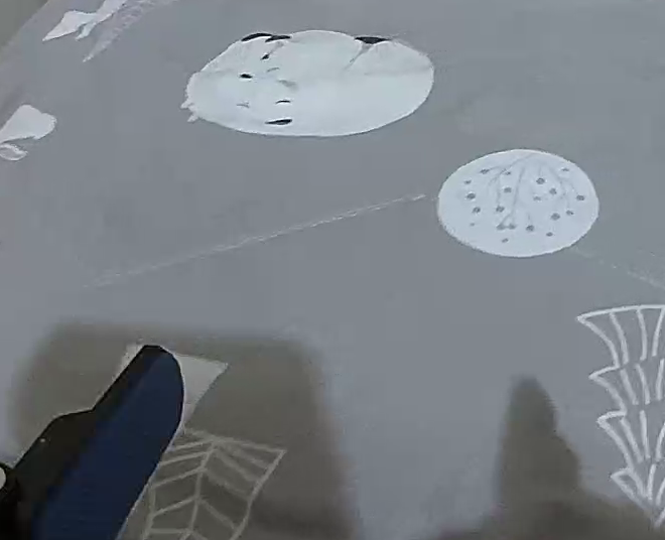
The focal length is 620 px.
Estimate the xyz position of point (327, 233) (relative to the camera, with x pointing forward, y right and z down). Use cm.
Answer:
(22.2, -0.2, -1.3)

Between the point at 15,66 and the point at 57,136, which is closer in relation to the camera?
the point at 57,136

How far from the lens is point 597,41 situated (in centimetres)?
29.2

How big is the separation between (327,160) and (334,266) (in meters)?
0.06

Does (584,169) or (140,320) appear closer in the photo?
(140,320)

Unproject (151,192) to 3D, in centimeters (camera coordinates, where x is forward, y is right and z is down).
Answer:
(24.6, -7.4, -2.9)

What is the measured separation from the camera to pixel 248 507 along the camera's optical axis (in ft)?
0.52

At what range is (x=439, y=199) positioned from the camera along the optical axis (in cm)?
22.8

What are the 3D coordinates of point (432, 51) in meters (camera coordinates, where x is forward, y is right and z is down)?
(0.297, 0.049, -0.110)

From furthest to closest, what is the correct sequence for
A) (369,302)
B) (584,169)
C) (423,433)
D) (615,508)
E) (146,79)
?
(146,79), (584,169), (369,302), (423,433), (615,508)

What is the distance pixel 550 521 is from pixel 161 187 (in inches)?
7.39

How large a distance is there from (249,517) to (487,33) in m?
0.26

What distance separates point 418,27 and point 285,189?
140mm

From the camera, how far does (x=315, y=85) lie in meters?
0.29

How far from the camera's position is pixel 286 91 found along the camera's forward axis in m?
0.28

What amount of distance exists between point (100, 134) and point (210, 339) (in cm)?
13.3

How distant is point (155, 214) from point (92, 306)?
0.156 feet

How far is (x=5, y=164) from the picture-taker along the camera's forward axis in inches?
10.42

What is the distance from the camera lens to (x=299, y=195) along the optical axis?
23.7 cm

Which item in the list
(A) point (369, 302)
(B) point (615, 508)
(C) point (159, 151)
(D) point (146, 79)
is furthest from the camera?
(D) point (146, 79)

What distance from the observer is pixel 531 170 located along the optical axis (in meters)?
0.23

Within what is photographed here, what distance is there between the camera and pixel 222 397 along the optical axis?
0.18 m

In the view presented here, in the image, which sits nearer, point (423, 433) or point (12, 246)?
point (423, 433)
